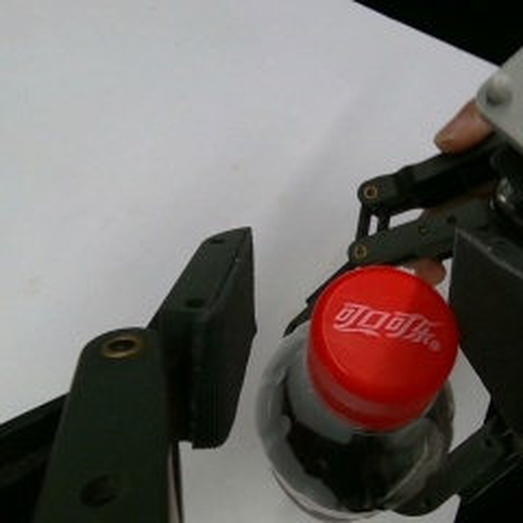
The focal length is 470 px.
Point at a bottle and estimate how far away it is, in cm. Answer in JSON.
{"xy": [356, 404], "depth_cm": 8.8}
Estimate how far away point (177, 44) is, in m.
0.387
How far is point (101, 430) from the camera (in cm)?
5.8
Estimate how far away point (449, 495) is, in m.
0.147
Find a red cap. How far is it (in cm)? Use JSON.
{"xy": [382, 356], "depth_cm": 9.0}
